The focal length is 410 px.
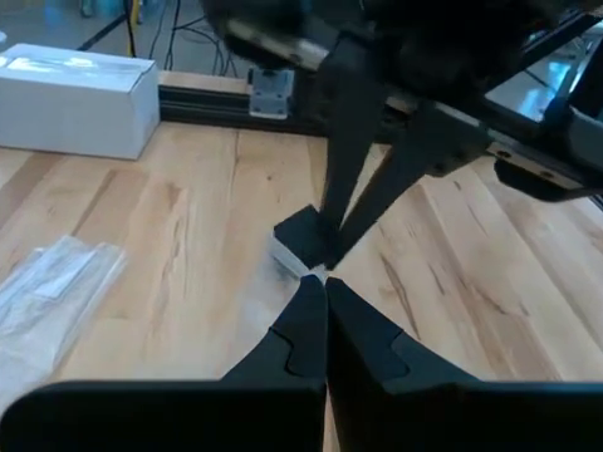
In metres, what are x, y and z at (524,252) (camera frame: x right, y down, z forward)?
(0.227, 0.028, 0.420)

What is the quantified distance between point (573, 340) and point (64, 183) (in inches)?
18.96

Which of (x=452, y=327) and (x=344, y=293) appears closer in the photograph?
(x=344, y=293)

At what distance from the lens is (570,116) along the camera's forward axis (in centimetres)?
15.7

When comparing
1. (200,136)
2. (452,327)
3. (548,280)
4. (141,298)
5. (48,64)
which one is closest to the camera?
(141,298)

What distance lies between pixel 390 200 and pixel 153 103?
1.353ft

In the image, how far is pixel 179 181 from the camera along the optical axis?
0.430m

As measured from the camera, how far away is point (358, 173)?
0.162 m

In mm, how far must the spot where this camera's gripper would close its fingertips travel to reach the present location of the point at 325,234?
61

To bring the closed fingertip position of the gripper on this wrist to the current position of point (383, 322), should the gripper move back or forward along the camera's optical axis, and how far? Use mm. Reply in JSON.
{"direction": "back", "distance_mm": 31}

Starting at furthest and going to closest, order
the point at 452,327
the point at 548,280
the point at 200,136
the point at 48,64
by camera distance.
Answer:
the point at 200,136
the point at 48,64
the point at 548,280
the point at 452,327

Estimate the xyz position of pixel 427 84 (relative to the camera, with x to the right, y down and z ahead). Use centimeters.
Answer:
(4.8, -5.4, 15.8)

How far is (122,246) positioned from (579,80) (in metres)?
0.585

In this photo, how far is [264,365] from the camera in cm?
6.1

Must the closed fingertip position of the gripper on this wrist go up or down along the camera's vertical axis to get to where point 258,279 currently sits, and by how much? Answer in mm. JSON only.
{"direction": "down", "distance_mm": 24}

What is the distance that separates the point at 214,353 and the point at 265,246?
0.119 metres

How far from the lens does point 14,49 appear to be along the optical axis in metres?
0.440

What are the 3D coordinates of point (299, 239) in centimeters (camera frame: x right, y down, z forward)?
(-0.1, 0.5, 17.0)

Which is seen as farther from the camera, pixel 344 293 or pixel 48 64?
pixel 48 64

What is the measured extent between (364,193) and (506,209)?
1.248 feet

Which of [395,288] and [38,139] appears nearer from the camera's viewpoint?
[395,288]

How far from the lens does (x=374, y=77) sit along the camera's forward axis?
157mm

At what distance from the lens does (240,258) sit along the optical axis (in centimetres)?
35.3

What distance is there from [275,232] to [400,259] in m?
0.236

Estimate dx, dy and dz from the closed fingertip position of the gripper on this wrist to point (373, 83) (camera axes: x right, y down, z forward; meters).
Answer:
(0.021, -0.075, 0.047)

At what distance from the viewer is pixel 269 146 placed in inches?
20.39

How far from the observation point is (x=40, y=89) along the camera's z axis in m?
0.393
